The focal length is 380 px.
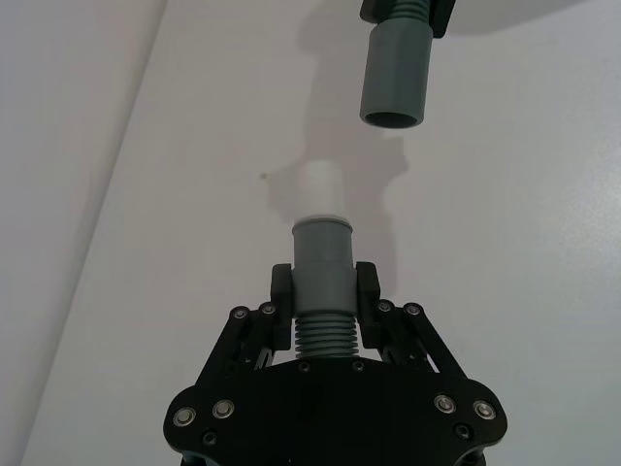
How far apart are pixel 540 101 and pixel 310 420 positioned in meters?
0.275

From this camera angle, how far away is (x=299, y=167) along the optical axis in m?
0.275

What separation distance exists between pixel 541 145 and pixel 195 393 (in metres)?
0.260

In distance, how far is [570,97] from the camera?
265 mm

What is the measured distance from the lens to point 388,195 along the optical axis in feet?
0.836

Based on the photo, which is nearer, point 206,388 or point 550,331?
point 206,388

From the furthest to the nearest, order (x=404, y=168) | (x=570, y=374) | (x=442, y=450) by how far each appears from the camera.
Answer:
(x=404, y=168)
(x=570, y=374)
(x=442, y=450)

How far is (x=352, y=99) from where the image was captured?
29.5 centimetres

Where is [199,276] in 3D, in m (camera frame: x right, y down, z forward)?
(-0.073, 0.027, 0.251)

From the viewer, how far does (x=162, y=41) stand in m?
0.362

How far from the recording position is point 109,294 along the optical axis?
25.6 cm

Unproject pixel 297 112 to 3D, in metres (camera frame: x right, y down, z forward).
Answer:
(-0.010, -0.096, 0.299)

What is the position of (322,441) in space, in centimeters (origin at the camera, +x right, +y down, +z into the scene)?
(0.3, 5.0, 9.1)

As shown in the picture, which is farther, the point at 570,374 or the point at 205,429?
the point at 570,374

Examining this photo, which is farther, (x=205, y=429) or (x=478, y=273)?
(x=478, y=273)

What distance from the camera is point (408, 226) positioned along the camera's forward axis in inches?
9.58

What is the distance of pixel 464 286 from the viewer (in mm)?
222

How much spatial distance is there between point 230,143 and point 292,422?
0.239 m

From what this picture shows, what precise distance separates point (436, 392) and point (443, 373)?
0.056 feet

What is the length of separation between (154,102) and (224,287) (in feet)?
0.617

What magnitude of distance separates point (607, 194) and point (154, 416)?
0.990 ft

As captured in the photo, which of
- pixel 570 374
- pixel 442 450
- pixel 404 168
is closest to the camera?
pixel 442 450

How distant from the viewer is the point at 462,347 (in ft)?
0.683
